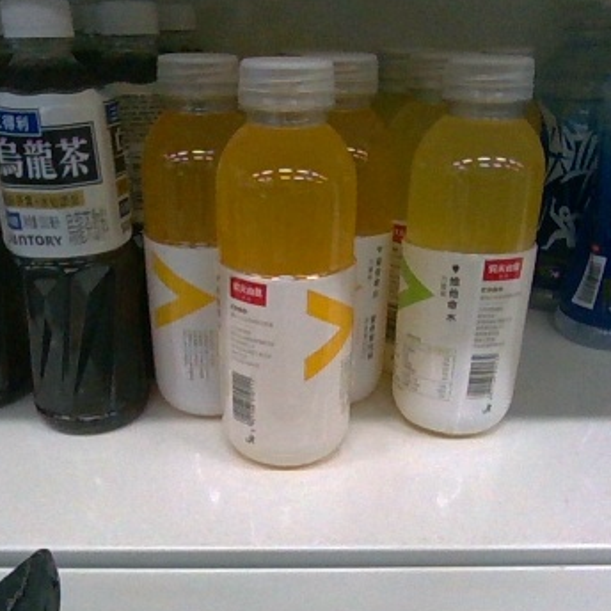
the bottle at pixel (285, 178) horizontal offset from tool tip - 1.3 centimetres left
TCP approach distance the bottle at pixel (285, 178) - 22.7 centimetres
